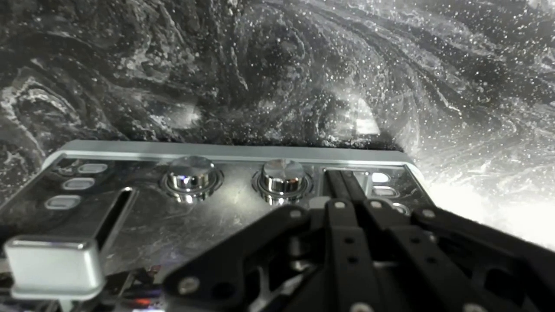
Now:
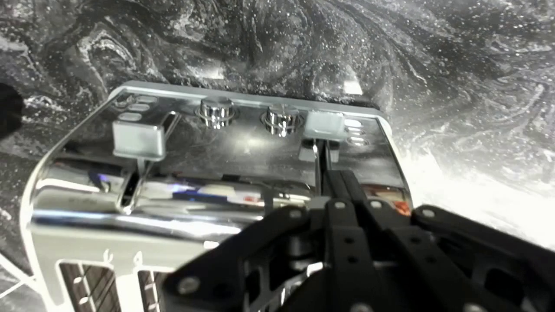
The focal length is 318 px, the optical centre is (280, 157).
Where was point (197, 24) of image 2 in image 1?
[157, 61]
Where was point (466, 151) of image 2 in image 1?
[512, 192]
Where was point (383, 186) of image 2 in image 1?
hidden
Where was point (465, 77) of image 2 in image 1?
[510, 103]
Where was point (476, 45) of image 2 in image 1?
[523, 63]
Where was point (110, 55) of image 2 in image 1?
[44, 109]
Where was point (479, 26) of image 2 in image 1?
[526, 39]
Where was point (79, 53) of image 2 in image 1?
[1, 110]
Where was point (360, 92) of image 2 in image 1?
[377, 132]
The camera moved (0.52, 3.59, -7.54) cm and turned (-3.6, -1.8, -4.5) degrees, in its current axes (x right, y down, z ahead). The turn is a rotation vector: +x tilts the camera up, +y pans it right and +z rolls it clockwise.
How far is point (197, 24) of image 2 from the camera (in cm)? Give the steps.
Match in image 1: (157, 61)
Lens distortion: small
With the camera's turn undone = (157, 61) rotated by (3.6, 1.8, 4.5) degrees = (175, 31)
Shift in x = 175 − 197 = -22 px
Pixels from centre = 175 − 280 = -105 px
Depth = (focal length × move right − pixels from centre × move ahead) ÷ shift = (318 × 0.52 − (-105) × (-7.54)) ÷ (-22) = (165.36 − 791.7) ÷ (-22) = -626.34 ÷ (-22) = 28.5 cm
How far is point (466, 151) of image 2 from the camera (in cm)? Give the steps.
Match in image 1: (512, 192)
Lens distortion: small
With the camera's turn undone = (512, 192) rotated by (3.6, 1.8, 4.5) degrees = (523, 191)
Shift in x = 523 − 466 = 57 px
Pixels from centre = 523 − 280 = 243 px
Depth = (focal length × move right − pixels from centre × move ahead) ÷ shift = (318 × 0.52 − 243 × (-7.54)) ÷ 57 = (165.36 − (-1832.22)) ÷ 57 = 1997.58 ÷ 57 = 35.0 cm
